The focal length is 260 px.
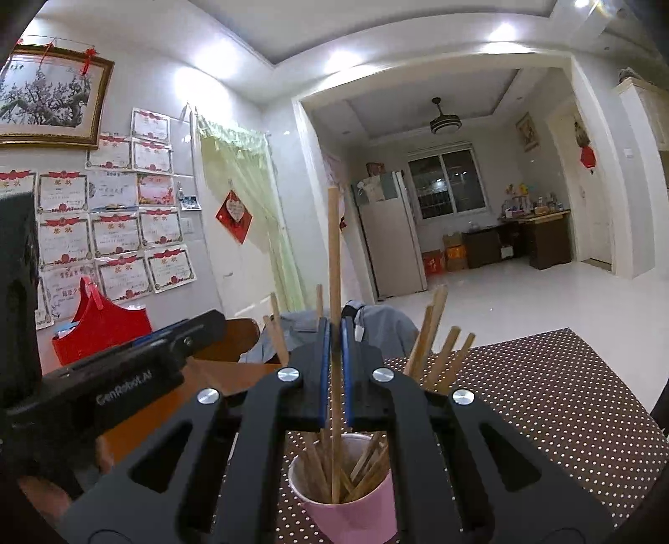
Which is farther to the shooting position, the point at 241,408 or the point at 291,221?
the point at 291,221

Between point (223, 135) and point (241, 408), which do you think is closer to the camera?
point (241, 408)

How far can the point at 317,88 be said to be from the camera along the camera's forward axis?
202.0cm

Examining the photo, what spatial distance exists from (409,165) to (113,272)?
4.628m

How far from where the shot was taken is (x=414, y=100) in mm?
2943

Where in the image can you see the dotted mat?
(544, 398)

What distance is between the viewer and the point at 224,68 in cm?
147.0

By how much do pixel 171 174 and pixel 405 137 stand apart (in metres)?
4.008

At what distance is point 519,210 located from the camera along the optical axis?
3.480 metres

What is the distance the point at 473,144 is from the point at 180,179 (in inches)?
182.34

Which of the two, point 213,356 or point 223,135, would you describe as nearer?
point 213,356

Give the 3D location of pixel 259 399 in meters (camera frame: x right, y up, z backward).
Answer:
(-0.022, -0.040, -0.064)

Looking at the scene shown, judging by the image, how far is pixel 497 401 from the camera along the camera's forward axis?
0.269 meters

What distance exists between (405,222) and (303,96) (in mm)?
2084

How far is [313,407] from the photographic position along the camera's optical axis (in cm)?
6.5

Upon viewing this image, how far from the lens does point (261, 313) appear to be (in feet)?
6.136

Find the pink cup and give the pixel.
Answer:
(351, 515)

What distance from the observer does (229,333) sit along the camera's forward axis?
869 millimetres

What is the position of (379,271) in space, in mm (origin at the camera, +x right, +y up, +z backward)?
(621, -165, -3587)
